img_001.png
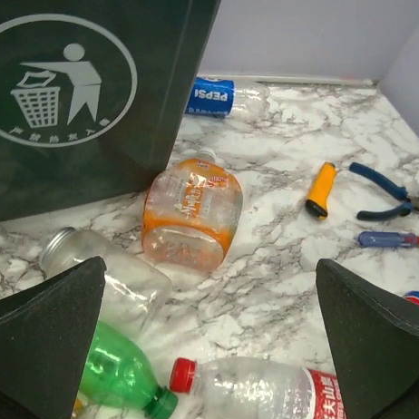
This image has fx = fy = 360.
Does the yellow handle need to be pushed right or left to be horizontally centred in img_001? left
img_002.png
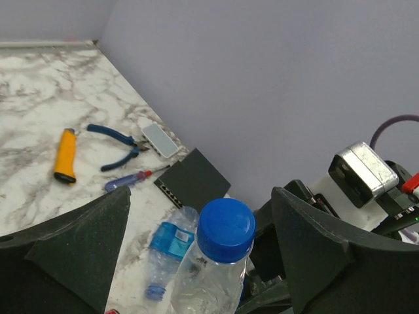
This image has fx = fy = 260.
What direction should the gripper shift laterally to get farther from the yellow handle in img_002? right
